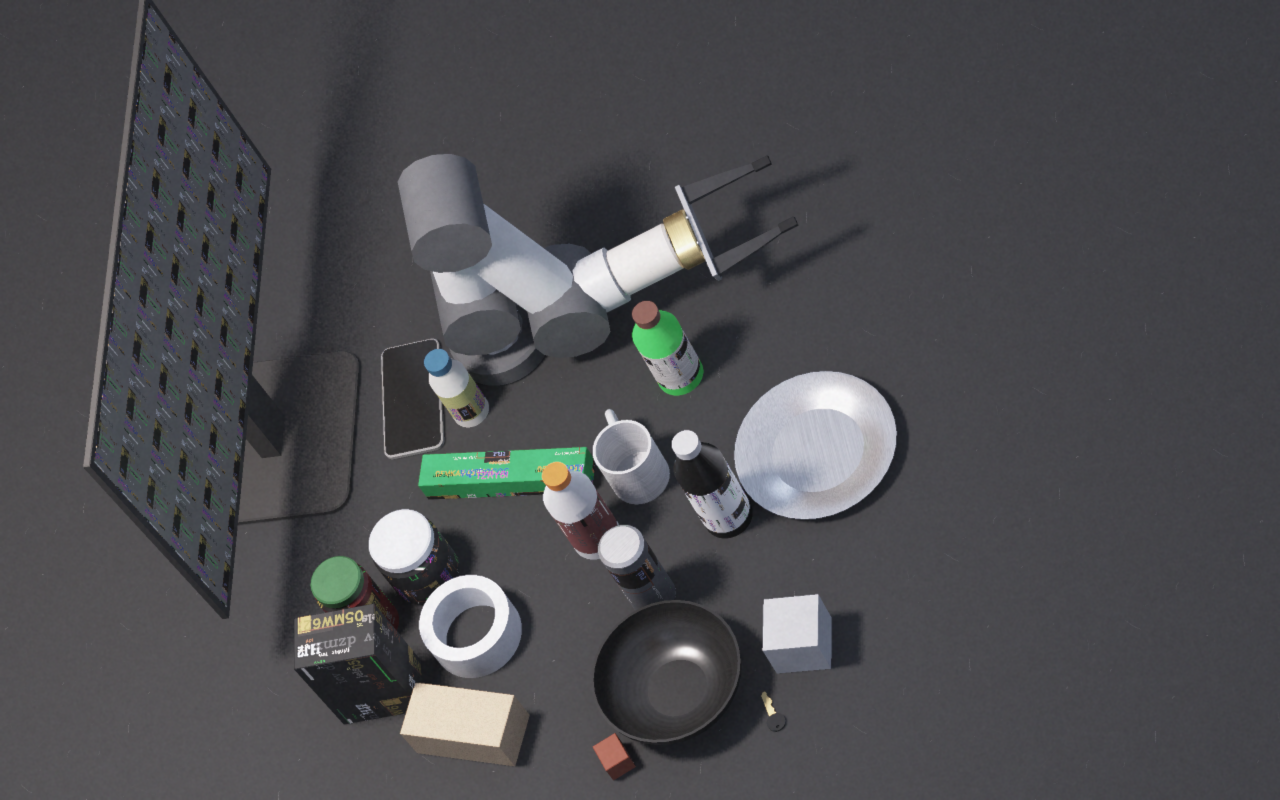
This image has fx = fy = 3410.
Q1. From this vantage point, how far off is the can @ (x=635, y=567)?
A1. around 3.74 m

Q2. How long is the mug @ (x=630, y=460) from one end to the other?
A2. around 0.10 m

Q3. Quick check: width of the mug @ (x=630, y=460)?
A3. around 0.07 m

